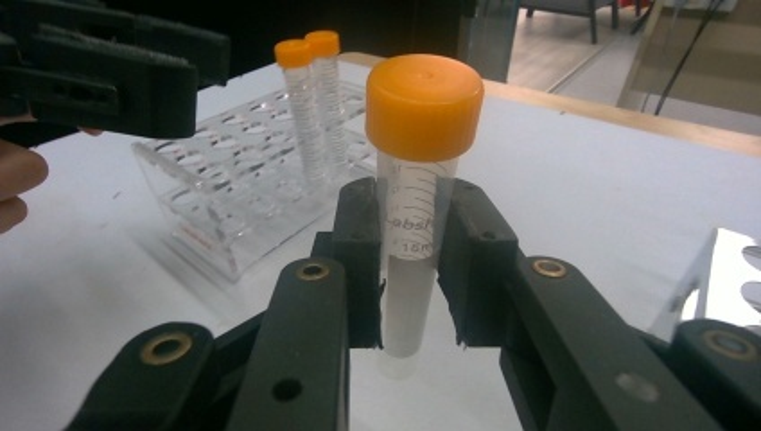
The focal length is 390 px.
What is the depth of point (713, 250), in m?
0.156
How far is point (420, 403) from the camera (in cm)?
18.5
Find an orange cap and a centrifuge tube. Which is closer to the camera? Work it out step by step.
Orange cap: at (424, 87), depth ~ 5.9 cm
Centrifuge tube: at (291, 49), depth ~ 22.3 cm
Comparison: 5.9 < 22.3
Closer: orange cap
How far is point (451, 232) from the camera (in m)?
0.084
